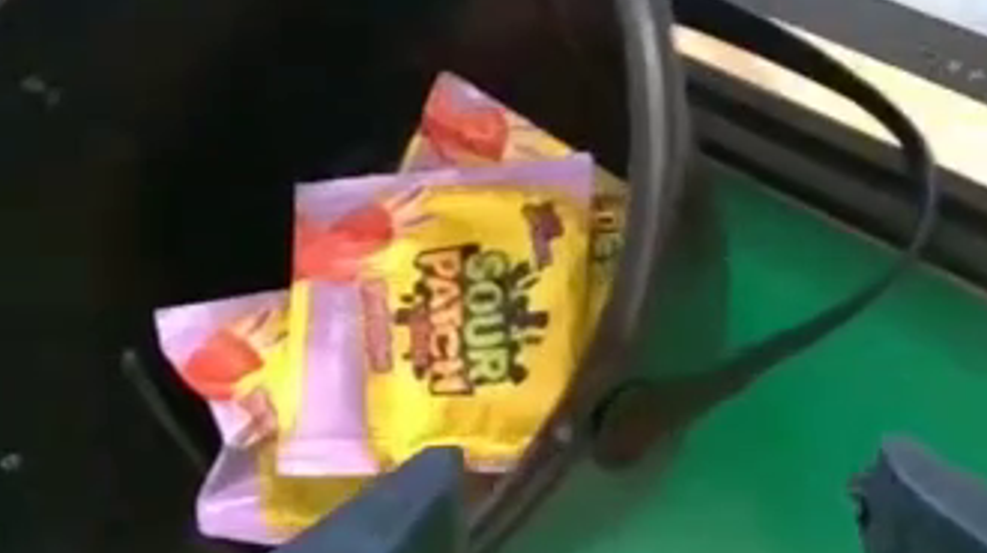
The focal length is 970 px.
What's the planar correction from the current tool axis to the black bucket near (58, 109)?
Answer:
Correction is 5.3 inches left and 0.9 inches up.
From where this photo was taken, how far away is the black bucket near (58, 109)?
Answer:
It's roughly 9.0 inches from the lens.
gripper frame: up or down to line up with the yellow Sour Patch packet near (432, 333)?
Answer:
Shift down.
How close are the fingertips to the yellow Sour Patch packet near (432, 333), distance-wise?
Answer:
The gap is 5.7 inches.
